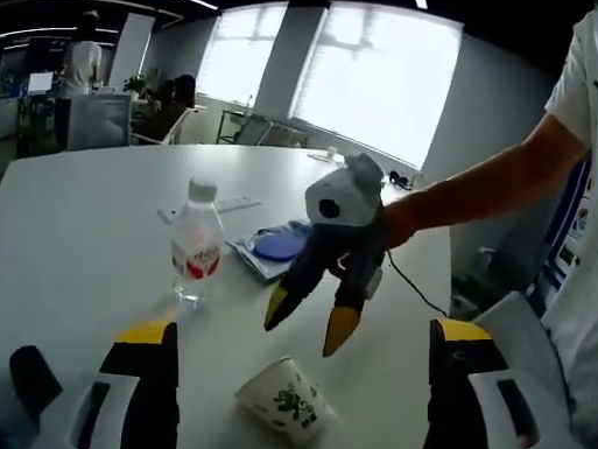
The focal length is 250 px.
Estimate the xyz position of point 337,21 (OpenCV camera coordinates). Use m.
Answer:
(0.473, -2.548, 2.284)

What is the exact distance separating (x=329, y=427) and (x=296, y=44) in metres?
3.52

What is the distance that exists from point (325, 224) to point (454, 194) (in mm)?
171

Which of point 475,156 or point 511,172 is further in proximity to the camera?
point 475,156

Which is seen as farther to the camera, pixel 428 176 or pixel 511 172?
pixel 428 176

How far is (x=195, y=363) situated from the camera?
0.756 feet

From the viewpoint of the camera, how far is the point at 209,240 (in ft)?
0.85

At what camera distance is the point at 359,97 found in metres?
2.43

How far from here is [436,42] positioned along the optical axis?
5.812ft

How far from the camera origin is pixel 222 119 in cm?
303.1

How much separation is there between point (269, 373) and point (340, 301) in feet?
0.32

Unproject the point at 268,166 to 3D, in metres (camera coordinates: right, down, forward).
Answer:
(-0.137, -0.261, 1.078)

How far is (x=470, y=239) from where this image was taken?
6.647 feet

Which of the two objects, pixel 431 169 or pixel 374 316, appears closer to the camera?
pixel 374 316

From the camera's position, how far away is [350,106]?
2.52 meters

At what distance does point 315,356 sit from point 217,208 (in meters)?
0.41

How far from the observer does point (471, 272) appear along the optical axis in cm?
163.2
